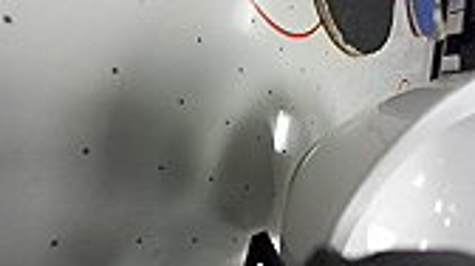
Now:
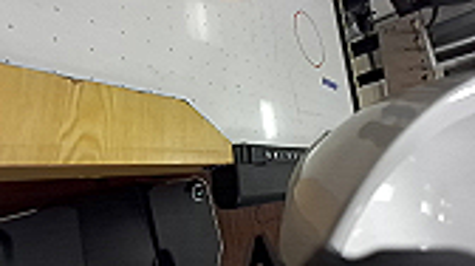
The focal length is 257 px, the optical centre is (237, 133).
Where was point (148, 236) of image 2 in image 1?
out of view
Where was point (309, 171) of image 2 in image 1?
moved
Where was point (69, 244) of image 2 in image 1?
out of view
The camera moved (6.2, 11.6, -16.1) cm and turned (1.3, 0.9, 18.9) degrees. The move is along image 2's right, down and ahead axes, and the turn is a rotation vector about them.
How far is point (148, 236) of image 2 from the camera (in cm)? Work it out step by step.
In image 1: out of view, so can't triangulate
Depth ≈ 74.3 cm
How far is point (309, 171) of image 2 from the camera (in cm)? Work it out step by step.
In image 1: it moved, so can't triangulate
Depth ≈ 12.6 cm
